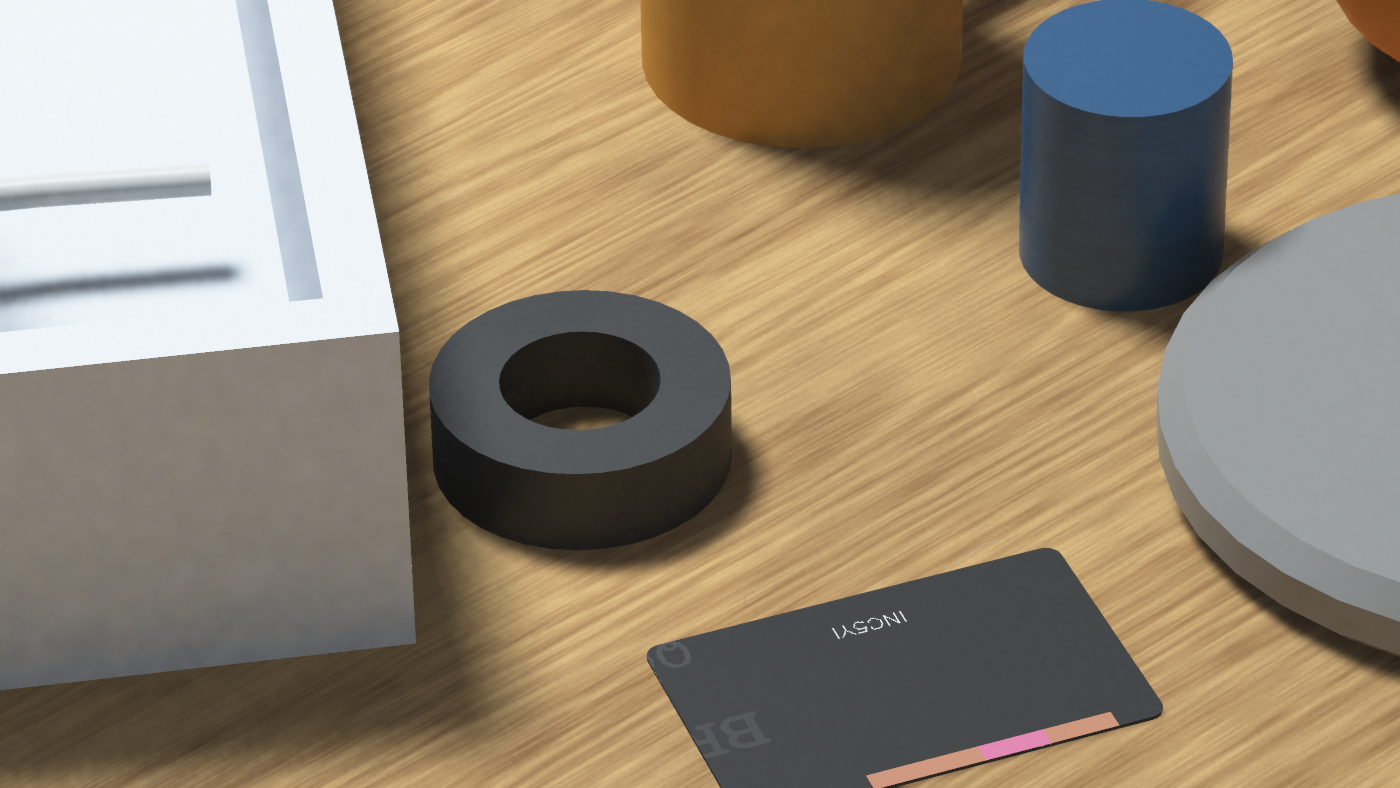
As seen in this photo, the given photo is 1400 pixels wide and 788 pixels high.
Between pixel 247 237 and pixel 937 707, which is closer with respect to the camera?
pixel 937 707

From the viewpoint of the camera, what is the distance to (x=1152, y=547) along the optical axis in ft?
3.85

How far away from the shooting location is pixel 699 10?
1.27 meters

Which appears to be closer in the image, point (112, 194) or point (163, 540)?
point (163, 540)

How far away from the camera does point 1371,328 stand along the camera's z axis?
1199 millimetres

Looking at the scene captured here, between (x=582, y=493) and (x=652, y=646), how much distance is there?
3.5 cm

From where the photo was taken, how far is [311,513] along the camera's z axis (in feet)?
3.71

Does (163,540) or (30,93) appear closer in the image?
(163,540)

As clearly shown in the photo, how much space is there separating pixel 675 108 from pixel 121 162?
0.391 feet

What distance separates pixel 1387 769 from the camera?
1.12 m

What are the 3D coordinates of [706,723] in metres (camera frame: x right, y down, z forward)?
(0.001, 0.062, 1.133)

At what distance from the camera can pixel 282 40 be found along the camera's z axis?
1184 millimetres

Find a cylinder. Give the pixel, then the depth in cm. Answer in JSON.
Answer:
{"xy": [1124, 154], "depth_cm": 121.0}

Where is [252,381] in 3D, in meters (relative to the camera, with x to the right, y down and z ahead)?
(-0.083, -0.002, 1.109)

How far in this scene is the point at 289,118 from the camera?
3.814ft

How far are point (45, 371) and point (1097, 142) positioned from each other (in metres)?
0.23

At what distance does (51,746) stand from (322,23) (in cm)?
15.8

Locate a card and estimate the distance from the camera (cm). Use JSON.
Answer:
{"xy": [906, 680], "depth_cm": 114.2}

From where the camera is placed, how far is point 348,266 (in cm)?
112.4
